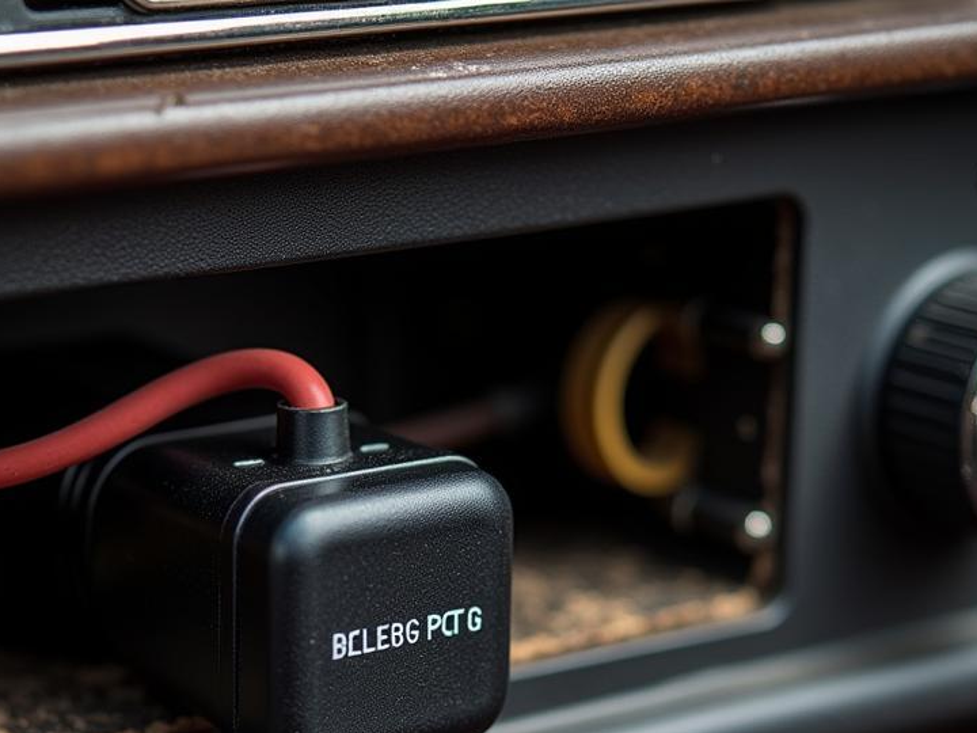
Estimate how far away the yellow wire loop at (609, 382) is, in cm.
54.5
